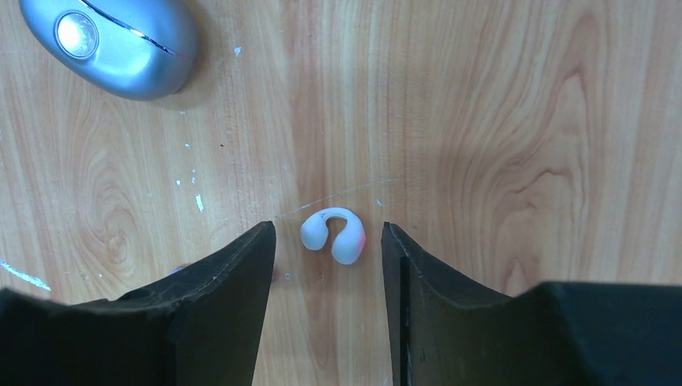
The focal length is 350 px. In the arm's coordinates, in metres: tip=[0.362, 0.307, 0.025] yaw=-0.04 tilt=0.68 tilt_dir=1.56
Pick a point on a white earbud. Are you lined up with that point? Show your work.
White earbud: at (349, 241)
Spot straight below the gripper: (324, 227)
Gap right in the image: about 0.010 m
Gap up in the image: about -0.006 m
Image right, in the arm's axes = (cos(yaw), sin(yaw)) = (cos(-0.04), sin(-0.04)) = (0.999, -0.040)
Image up, in the arm's axes = (-sin(yaw), cos(yaw)) = (0.040, 0.999)
Move = gap right * image right + gap up * image up = 0.010 * (0.999, -0.040) + (-0.006) * (0.040, 0.999) = (0.010, -0.006) m
Goal = tip + move = (0.362, 0.307) + (0.010, -0.006) = (0.372, 0.301) m
Length of the move = sqrt(0.010^2 + (-0.006)^2) = 0.012 m
Lined up (within 0.02 m)? 0.012 < 0.02, so yes
